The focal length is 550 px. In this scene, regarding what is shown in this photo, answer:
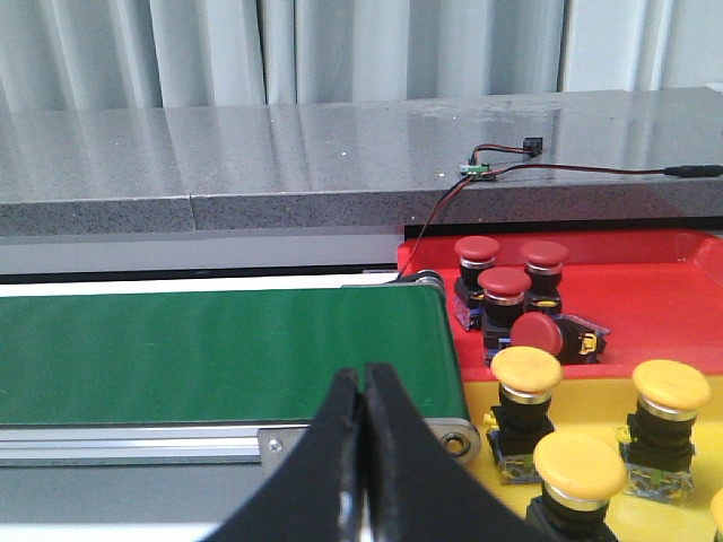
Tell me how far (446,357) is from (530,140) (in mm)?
417

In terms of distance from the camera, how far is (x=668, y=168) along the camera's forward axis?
21.83 inches

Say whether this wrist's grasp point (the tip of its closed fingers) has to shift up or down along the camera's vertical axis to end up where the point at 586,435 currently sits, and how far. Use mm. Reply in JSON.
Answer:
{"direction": "down", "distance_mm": 50}

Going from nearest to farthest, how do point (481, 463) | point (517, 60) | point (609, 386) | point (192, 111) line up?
point (481, 463) < point (609, 386) < point (192, 111) < point (517, 60)

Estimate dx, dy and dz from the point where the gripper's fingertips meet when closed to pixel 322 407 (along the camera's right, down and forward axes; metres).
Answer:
(-0.009, -0.006, -0.020)

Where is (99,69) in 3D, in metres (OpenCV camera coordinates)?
(-0.523, -0.382, 1.137)

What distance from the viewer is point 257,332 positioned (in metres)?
0.374

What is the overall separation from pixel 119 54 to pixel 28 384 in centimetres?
98.6

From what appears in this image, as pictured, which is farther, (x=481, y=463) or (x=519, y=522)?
(x=481, y=463)

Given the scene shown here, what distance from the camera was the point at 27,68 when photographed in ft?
3.649

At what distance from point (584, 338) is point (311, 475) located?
0.373 meters

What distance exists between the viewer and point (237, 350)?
355mm

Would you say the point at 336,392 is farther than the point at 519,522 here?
Yes

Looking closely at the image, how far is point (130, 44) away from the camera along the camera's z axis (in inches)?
43.50

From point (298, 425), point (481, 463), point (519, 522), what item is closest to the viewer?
point (519, 522)

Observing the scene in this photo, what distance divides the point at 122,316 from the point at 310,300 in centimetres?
13.5

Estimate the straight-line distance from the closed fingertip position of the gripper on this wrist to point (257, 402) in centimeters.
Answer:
20.6

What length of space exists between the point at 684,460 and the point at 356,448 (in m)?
0.291

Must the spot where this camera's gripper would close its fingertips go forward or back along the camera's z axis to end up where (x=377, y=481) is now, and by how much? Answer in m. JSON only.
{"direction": "back", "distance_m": 0.032}

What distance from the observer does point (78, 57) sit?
1103 millimetres

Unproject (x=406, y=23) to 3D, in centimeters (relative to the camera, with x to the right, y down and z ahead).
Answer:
(9.6, -46.8, 111.3)

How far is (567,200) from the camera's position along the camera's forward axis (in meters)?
0.561

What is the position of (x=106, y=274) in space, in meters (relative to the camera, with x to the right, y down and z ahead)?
(-0.285, 0.019, 0.634)

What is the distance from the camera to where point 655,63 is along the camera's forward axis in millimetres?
1093

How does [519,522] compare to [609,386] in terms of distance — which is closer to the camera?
[519,522]

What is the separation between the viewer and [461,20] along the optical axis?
112.6 centimetres

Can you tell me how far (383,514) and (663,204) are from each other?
57.8cm
